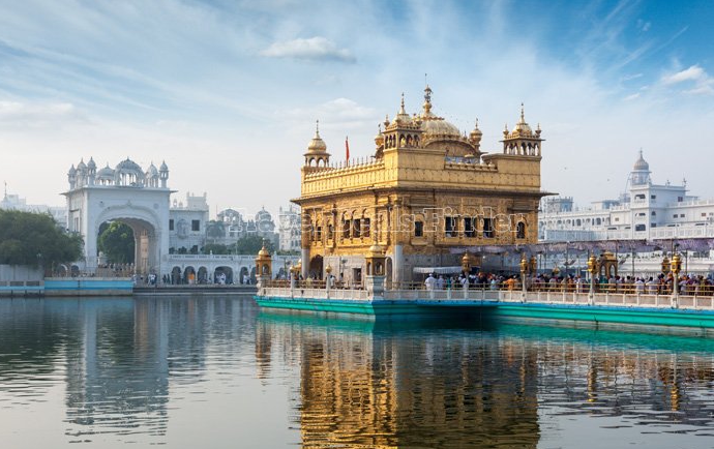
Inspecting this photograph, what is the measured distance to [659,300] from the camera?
30013 millimetres

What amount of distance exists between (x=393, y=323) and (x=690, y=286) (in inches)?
414

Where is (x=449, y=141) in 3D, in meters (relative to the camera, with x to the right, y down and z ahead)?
(3.96, -3.56, 44.22)

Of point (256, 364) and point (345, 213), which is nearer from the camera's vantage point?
point (256, 364)

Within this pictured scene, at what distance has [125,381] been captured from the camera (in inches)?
816

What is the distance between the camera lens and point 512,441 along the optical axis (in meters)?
14.2

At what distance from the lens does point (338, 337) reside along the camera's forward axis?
31.8 m

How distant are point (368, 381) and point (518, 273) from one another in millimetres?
21871

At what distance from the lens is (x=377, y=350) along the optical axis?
90.1 ft

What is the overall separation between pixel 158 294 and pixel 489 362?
2049 inches

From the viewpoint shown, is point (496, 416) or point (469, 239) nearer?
point (496, 416)

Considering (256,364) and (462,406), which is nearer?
(462,406)

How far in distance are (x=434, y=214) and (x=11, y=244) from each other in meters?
36.5

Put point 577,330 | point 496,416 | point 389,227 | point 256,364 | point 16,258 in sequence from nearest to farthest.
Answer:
point 496,416 → point 256,364 → point 577,330 → point 389,227 → point 16,258

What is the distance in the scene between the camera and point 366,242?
4347 cm

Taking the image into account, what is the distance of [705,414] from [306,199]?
33661 mm

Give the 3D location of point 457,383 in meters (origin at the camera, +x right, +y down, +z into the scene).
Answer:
(1.95, 3.08, 20.03)

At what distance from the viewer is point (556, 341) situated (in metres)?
29.2

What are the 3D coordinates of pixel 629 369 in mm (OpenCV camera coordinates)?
(5802, 3094, 22013)

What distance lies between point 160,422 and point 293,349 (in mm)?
12428

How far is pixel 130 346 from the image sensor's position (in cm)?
2928

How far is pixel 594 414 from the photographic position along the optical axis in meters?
16.3

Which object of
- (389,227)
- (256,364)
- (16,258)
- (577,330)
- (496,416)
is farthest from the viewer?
(16,258)
